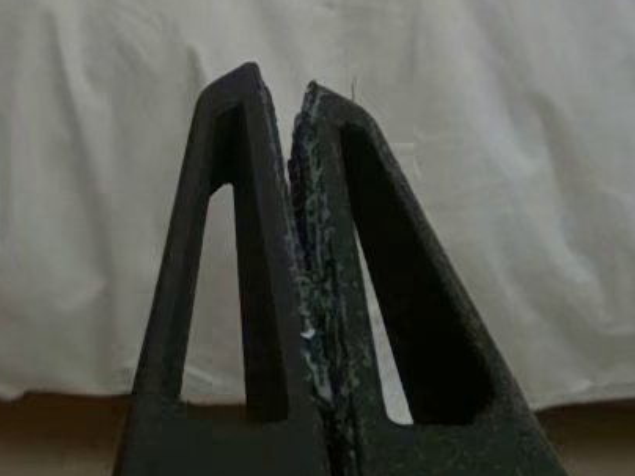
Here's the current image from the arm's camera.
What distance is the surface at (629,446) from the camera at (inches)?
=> 40.9 in
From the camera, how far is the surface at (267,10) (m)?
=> 0.686 m
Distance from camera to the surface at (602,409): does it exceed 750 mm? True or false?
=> true
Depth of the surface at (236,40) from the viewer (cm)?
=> 68.1 cm
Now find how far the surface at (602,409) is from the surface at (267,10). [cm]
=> 59.8 cm
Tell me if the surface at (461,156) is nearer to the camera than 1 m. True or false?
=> true
